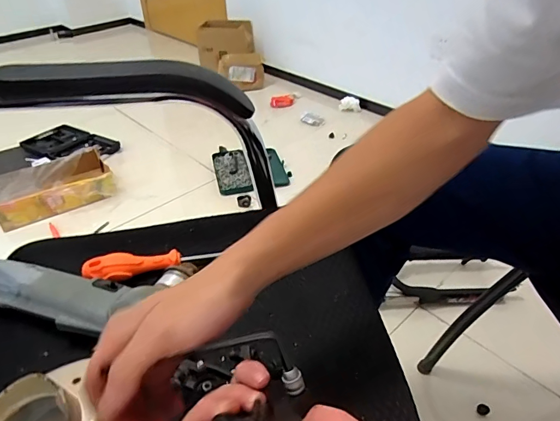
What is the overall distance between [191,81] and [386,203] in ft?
0.824

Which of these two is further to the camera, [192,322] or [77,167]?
[77,167]

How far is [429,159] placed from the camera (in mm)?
339

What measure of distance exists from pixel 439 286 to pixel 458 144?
2.629 feet

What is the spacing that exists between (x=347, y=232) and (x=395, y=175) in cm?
6.0

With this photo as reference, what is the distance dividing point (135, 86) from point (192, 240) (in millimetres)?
192

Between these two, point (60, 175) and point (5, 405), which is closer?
point (5, 405)

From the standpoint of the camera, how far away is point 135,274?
18.52 inches

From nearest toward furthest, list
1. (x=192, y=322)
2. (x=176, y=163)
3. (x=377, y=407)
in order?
(x=192, y=322) → (x=377, y=407) → (x=176, y=163)

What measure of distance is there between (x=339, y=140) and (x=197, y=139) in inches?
22.66

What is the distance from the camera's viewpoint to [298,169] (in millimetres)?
1488

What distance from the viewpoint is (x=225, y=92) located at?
46.2 centimetres

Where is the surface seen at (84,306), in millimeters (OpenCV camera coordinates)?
(-192, 94, 409)

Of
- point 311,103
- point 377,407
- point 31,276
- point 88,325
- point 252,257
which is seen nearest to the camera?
point 252,257

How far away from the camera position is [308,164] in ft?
4.889

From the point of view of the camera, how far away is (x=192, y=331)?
0.824ft

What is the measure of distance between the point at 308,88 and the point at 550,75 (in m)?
1.795

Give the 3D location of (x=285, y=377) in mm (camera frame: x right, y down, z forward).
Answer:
(3, 100, 250)

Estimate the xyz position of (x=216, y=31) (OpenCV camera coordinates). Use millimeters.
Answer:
(-320, -904, 2112)

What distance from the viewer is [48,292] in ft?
1.414

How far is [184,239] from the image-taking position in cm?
52.3

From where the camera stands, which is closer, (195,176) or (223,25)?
(195,176)

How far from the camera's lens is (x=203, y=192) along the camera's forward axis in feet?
4.608
